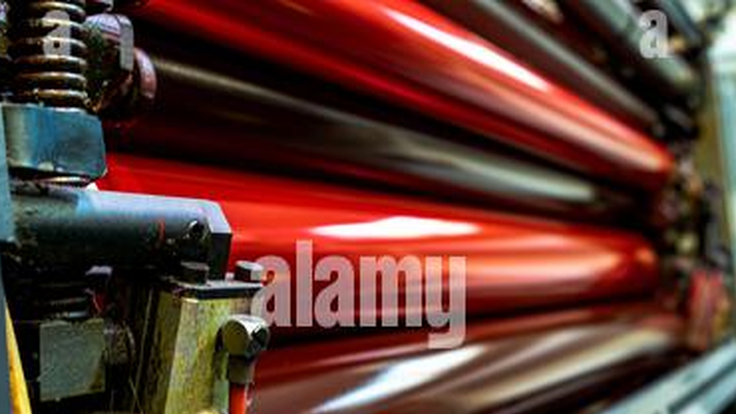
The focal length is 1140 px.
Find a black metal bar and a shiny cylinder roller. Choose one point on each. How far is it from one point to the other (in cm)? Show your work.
Black metal bar: at (116, 229), depth ≈ 50.0 cm
Shiny cylinder roller: at (404, 231), depth ≈ 82.9 cm
Difference across the image ≈ 14.2 cm
Depth difference = 82.9 - 50.0 = 32.9 cm
Total distance = √(difference across the image² + depth difference²) = √(14.2² + 32.9²) = 35.8 cm
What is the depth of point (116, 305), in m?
0.555
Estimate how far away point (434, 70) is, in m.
0.842
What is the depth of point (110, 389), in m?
0.550
